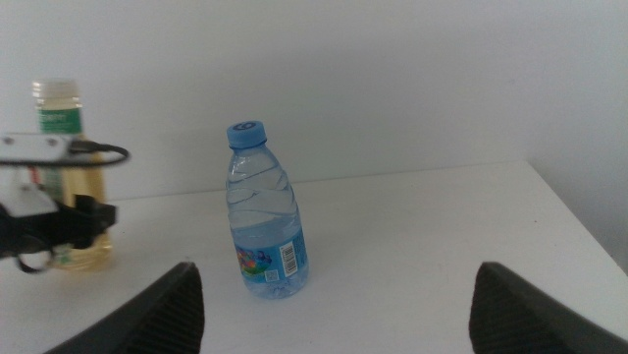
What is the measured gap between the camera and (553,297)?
37.5 cm

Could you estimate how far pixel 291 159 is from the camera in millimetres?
655

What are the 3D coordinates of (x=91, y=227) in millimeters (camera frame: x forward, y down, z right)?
(442, 51, -220)

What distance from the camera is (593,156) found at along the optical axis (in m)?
0.607

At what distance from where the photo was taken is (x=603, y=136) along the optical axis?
59.4 cm

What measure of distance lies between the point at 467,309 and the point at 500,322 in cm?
29.9

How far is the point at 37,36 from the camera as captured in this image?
1.991 ft

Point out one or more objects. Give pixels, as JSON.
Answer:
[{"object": "water bottle", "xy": [265, 225]}]

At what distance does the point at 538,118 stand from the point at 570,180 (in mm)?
109

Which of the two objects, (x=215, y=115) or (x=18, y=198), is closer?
(x=18, y=198)

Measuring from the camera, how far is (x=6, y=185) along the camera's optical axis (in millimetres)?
382

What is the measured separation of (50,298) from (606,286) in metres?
0.525

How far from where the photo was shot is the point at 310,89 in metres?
0.605

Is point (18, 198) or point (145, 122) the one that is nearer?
point (18, 198)

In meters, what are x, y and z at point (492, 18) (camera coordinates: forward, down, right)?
(0.543, -0.192, 0.216)

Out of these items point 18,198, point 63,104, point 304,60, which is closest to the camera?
point 18,198

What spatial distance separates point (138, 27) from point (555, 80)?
21.43 inches

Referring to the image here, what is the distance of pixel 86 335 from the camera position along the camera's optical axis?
80 mm
